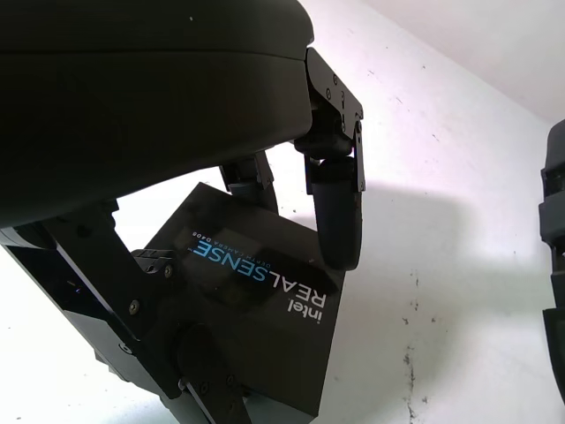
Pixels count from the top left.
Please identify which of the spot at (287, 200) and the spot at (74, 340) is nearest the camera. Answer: The spot at (74, 340)
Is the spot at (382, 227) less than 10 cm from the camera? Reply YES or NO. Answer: NO
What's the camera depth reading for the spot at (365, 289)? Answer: 27.9 cm
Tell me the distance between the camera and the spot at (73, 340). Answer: 19.3 cm
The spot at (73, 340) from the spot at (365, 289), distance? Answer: 20.4 cm
